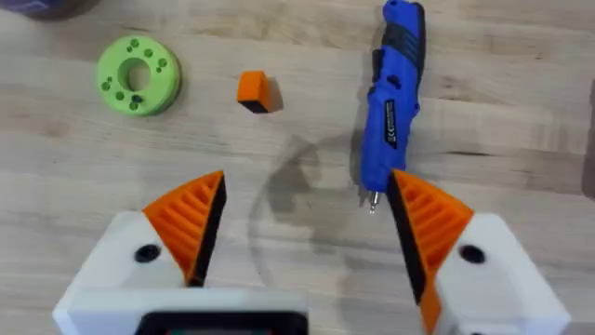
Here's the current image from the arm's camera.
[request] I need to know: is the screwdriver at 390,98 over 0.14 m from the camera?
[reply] yes
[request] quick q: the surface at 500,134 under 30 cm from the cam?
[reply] no
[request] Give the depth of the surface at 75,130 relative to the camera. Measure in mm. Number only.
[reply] 401
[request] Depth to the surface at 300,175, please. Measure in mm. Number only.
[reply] 393
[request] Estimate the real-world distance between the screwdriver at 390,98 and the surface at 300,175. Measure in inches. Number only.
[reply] 5.1
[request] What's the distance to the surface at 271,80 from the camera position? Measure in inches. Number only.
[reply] 15.5
